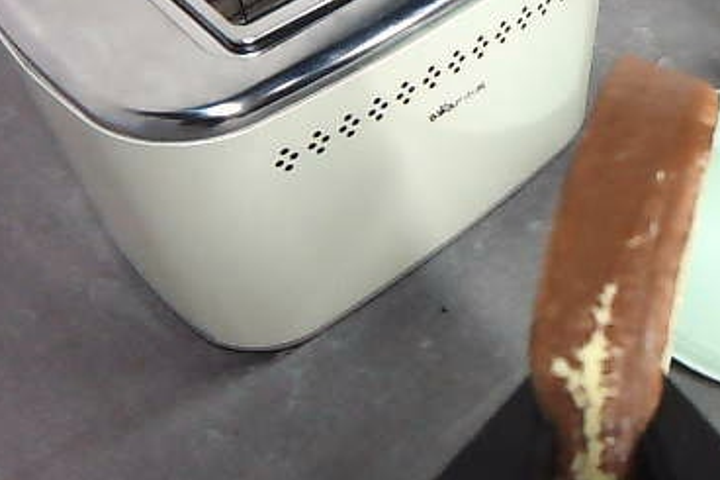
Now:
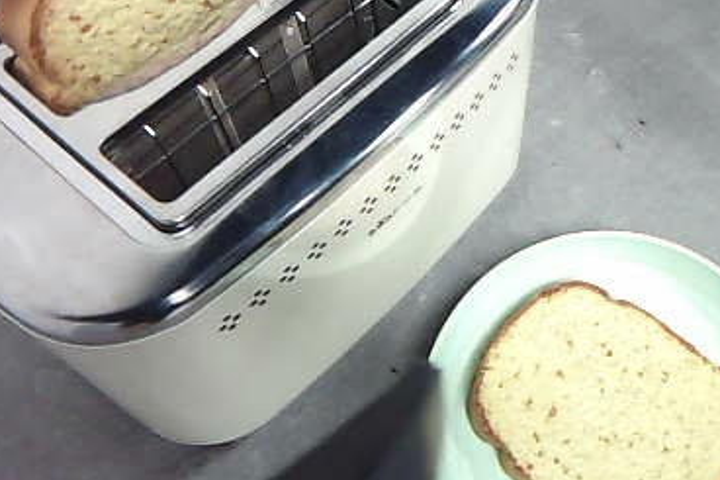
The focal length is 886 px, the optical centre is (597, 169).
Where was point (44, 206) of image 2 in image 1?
[126, 19]
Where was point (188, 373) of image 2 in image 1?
[240, 218]
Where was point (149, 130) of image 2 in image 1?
out of view
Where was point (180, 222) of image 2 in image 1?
[249, 44]
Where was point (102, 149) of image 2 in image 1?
out of view
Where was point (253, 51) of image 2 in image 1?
out of view
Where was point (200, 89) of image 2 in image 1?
out of view
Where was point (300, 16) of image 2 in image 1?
out of view
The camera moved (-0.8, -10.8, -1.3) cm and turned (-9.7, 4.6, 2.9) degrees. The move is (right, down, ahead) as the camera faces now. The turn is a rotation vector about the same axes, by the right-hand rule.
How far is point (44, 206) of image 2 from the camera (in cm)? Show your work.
Same point in image 1: (126, 19)
Lens distortion: small
Without the rotation = (126, 19) rotated by (9.7, -4.6, -2.9) degrees = (-5, -124)
Parallax in y = -124 − 206 = -330 px
Pixels from centre = -124 − 169 = -293 px
Depth = (focal length × move down − pixels from centre × move ahead) ÷ parallax = (886 × (-10.8) − (-293) × (-1.3)) ÷ (-330) = (-9568.8 − 380.9) ÷ (-330) = -9949.7 ÷ (-330) = 30.2 cm
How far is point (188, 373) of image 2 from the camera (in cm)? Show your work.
Same point in image 1: (240, 218)
Lens distortion: small
Without the rotation = (240, 218) rotated by (9.7, -4.6, -2.9) degrees = (152, 87)
Parallax in y = 87 − 373 = -286 px
Pixels from centre = 87 − 169 = -82 px
Depth = (focal length × move down − pixels from centre × move ahead) ÷ parallax = (886 × (-10.8) − (-82) × (-1.3)) ÷ (-286) = (-9568.8 − 106.6) ÷ (-286) = -9675.4 ÷ (-286) = 33.8 cm
